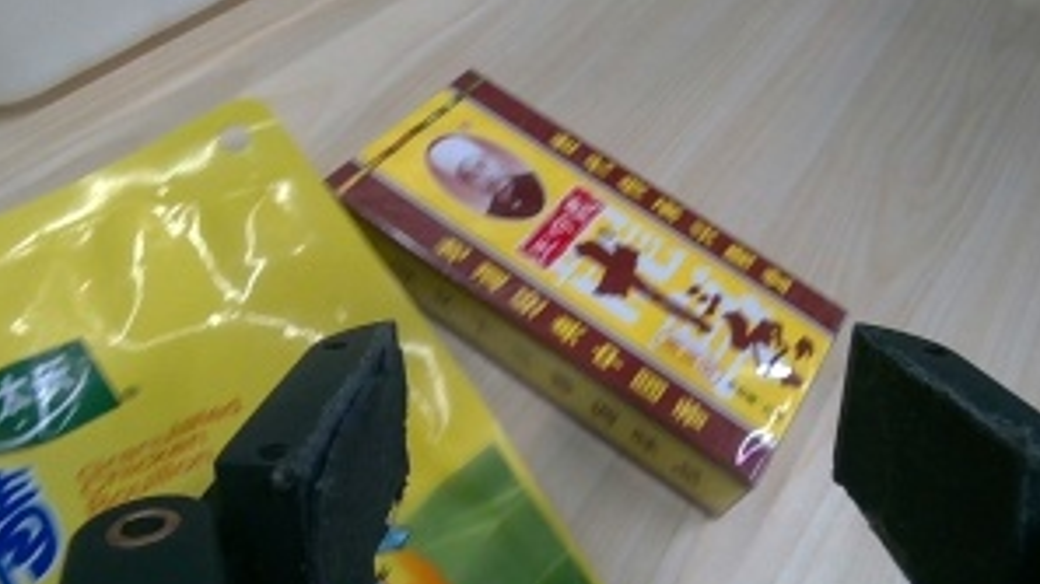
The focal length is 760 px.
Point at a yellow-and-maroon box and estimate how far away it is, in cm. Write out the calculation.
Location: (604, 292)
Edges: (377, 145), (790, 420)
Size in pixels = √((790 - 377)² + (420 - 145)²) = 496 px
Real size ≈ 11.8 cm
Depth = focal length × real size / size in pixels = 760 × 11.8 / 496 = 18.1 cm
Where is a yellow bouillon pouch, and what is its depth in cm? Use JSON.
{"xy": [54, 354], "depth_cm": 15.1}
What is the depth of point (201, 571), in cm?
6.0
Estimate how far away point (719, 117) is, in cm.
25.8
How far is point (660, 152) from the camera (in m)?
0.242
